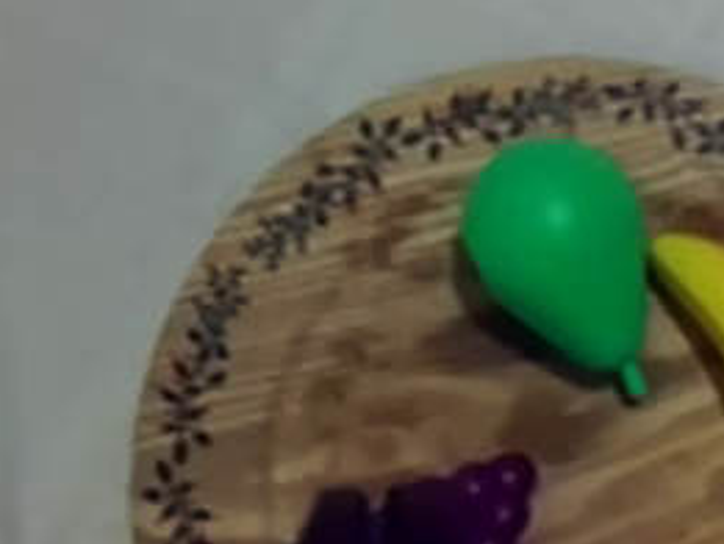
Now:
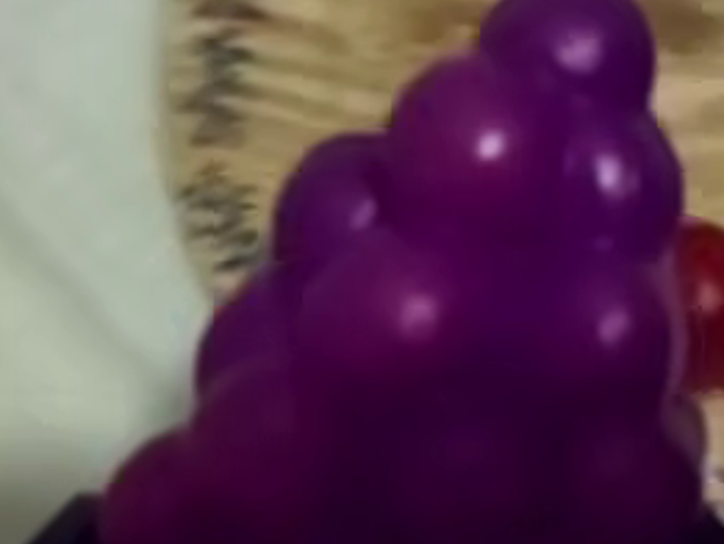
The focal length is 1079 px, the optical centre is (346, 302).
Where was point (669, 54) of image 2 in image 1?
[551, 467]
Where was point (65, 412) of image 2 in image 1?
out of view
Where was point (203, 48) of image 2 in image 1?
out of view
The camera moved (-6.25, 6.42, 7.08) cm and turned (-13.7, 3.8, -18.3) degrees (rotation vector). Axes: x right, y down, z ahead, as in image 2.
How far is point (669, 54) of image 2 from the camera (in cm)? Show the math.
Match in image 1: (551, 467)
Lens distortion: too large to triangulate
Depth: about 33.4 cm
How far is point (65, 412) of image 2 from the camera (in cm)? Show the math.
Match in image 1: out of view, so can't triangulate
Depth: about 34.4 cm
